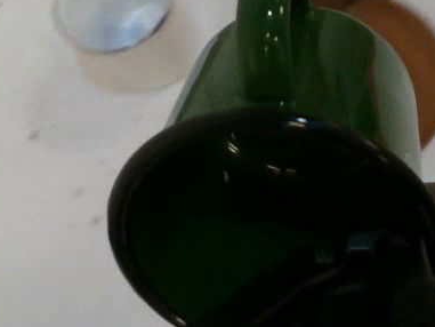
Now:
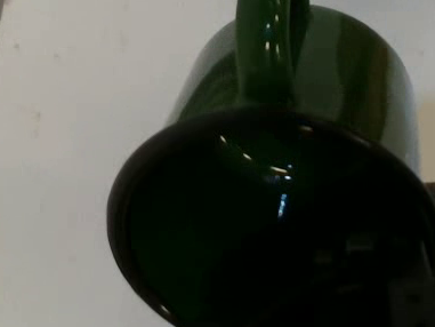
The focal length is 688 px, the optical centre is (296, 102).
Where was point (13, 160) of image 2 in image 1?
out of view
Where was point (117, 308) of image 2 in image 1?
out of view
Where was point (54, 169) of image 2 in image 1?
out of view
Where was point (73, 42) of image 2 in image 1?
out of view
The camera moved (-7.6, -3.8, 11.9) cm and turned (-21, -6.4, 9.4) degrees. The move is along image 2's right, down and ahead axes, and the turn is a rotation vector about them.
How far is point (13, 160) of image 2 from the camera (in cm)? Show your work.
In image 1: out of view, so can't triangulate
Depth ≈ 46.0 cm
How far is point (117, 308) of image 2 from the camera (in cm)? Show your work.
In image 1: out of view, so can't triangulate
Depth ≈ 43.6 cm
